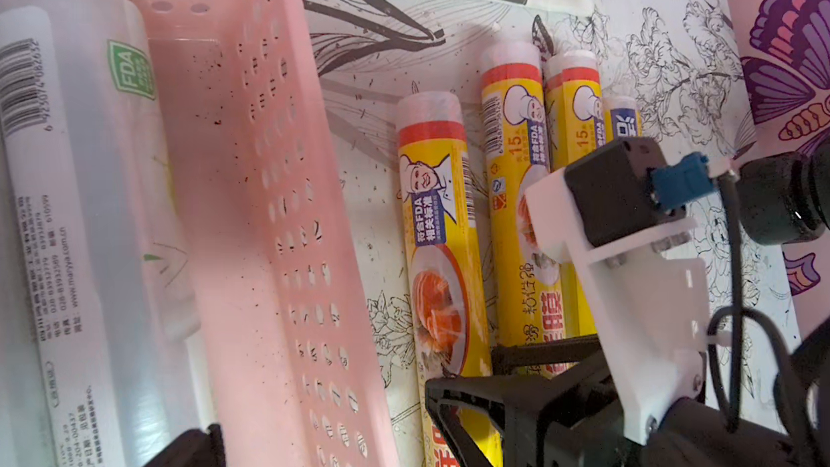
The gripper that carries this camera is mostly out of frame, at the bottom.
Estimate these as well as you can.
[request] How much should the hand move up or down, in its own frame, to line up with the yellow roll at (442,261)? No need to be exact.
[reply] Move 4 centimetres down.
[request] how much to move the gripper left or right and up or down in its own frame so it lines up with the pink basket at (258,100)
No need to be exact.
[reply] Go 8 centimetres left and 4 centimetres up.
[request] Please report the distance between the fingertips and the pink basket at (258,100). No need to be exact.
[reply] It's 16 centimetres.
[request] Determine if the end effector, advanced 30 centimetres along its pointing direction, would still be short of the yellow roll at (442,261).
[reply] No
